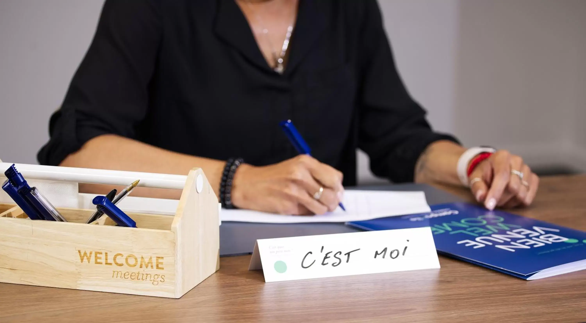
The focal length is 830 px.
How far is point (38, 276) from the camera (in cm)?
76.7
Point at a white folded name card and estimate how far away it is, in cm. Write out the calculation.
Pixel: (345, 255)
Endpoints: (250, 260), (435, 248)
Span in the image = sqrt((435 - 250)^2 + (260 - 248)^2) = 185 px
Physical span: about 17.9 cm
Depth = focal length * physical span / span in the image = 830 * 17.9 / 185 = 80.3 cm
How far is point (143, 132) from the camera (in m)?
1.352
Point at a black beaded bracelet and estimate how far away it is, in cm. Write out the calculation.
Pixel: (228, 181)
Endpoints: (224, 207), (232, 158)
Span in the image = sqrt((232 - 224)^2 + (207 - 158)^2) = 50 px
Physical span: about 6.1 cm
Depth = focal length * physical span / span in the image = 830 * 6.1 / 50 = 101.3 cm
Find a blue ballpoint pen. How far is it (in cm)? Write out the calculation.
Pixel: (297, 142)
Endpoints: (283, 121), (344, 210)
Span in the image = sqrt((344 - 283)^2 + (210 - 121)^2) = 108 px
Physical span: about 13.3 cm
Depth = focal length * physical span / span in the image = 830 * 13.3 / 108 = 102.2 cm
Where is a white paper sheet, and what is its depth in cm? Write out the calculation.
Pixel: (351, 204)
Endpoints: (223, 220), (425, 201)
Span in the image = sqrt((425 - 223)^2 + (220 - 201)^2) = 203 px
Physical span: about 24.9 cm
Depth = focal length * physical span / span in the image = 830 * 24.9 / 203 = 101.8 cm
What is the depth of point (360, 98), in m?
1.442
